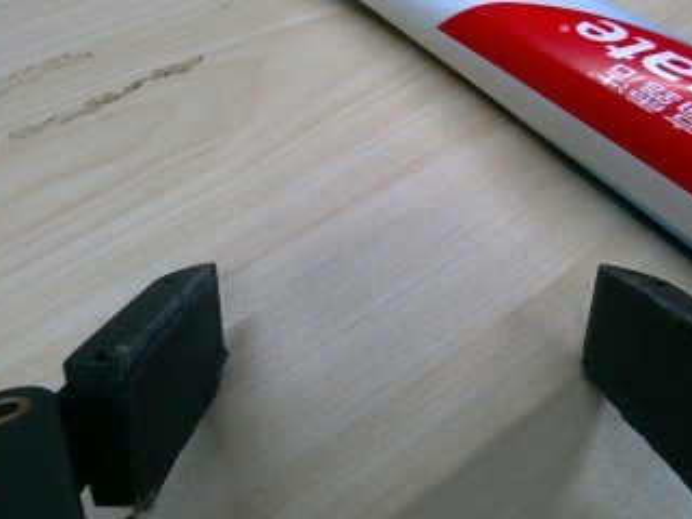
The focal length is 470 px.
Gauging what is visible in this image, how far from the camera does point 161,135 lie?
0.14 metres

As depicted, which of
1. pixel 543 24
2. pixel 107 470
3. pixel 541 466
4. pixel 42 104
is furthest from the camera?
pixel 42 104

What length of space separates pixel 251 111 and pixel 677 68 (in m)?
0.11

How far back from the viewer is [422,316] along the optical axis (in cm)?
10.7

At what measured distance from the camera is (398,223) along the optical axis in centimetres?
11.9

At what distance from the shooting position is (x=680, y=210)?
9.8 centimetres

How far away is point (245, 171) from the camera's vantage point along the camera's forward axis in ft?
0.42

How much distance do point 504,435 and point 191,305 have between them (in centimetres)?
6.7

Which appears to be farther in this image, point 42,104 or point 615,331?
point 42,104

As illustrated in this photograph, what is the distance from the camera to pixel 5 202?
0.13 meters

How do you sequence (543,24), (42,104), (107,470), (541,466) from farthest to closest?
1. (42,104)
2. (543,24)
3. (541,466)
4. (107,470)

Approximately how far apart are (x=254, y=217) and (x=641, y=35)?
0.334 ft

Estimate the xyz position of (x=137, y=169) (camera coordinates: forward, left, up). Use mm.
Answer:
(130, 57, 25)

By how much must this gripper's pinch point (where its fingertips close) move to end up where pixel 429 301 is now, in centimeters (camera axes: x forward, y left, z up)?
(-0.4, -0.6, -0.2)

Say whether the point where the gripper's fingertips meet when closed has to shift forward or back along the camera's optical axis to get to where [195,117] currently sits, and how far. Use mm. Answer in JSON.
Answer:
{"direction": "forward", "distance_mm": 26}

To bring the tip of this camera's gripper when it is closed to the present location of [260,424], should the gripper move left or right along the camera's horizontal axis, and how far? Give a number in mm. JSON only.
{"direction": "left", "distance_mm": 31}

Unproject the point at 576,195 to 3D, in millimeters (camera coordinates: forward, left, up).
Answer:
(122, -61, 17)

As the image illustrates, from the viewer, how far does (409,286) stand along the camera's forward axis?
111mm

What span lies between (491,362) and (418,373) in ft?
0.05

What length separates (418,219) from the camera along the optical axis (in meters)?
0.12

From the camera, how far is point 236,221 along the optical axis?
121mm

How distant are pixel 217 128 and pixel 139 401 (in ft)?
0.31

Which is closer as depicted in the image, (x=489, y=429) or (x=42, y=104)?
(x=489, y=429)

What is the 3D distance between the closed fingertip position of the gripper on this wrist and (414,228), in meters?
0.02

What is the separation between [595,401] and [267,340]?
2.84 inches

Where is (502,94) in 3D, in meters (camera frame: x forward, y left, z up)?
(0.124, -0.042, 0.044)
